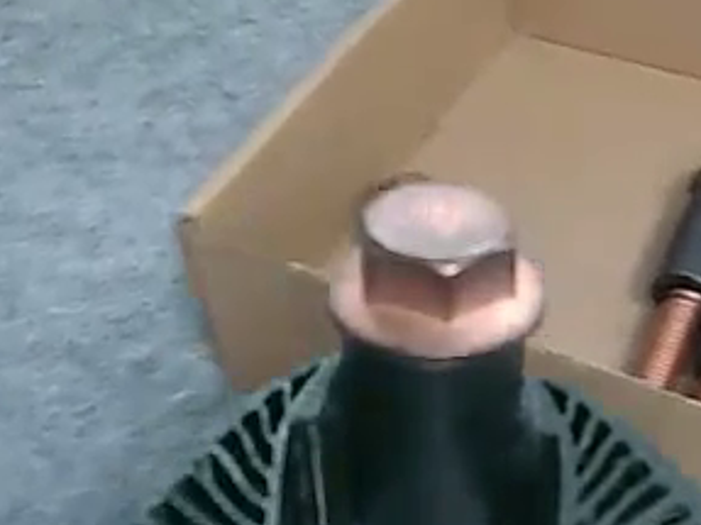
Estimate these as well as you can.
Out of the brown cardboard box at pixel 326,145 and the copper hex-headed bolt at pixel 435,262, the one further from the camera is the brown cardboard box.
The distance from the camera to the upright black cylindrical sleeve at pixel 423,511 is 116 millimetres.
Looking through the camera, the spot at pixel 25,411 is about 262 millimetres away.
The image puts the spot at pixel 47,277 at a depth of 291 millimetres.
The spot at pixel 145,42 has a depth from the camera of 362 millimetres.
